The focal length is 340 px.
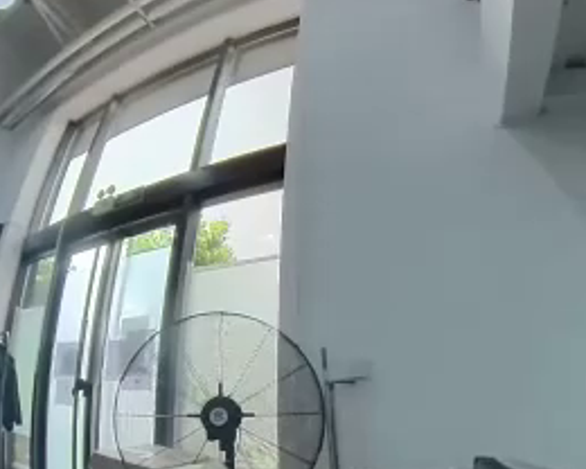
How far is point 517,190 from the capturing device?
136.5 centimetres

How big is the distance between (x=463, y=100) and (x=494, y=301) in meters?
1.161

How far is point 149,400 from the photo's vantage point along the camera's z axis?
2.181 metres

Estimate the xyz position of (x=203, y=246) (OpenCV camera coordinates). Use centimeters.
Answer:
(-66.7, 8.4, 258.9)

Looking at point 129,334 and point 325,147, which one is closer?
point 325,147

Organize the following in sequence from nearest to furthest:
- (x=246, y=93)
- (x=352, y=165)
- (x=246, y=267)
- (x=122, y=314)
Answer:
(x=352, y=165) < (x=246, y=267) < (x=122, y=314) < (x=246, y=93)

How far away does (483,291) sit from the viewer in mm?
1237

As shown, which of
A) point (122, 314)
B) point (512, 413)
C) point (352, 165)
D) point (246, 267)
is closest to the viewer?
point (512, 413)

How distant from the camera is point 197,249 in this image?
8.565 feet

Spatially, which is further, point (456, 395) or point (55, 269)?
point (55, 269)

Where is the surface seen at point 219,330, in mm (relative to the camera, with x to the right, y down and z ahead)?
(-469, 583, 2083)

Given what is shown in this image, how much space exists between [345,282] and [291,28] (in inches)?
124.95

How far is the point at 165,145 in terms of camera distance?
136.97 inches

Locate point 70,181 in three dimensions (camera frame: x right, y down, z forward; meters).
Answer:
(-2.836, -0.737, 4.194)

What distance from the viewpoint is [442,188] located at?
1.526 metres

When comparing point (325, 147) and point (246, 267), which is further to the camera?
point (246, 267)

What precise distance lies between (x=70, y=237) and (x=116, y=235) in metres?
0.806

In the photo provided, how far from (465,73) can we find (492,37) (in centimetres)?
39.3

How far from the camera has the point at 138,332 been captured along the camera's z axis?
98.42 inches

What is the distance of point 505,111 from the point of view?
1490 mm

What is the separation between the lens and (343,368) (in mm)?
1347

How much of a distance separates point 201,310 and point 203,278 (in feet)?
0.764

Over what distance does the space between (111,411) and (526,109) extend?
3.355 metres
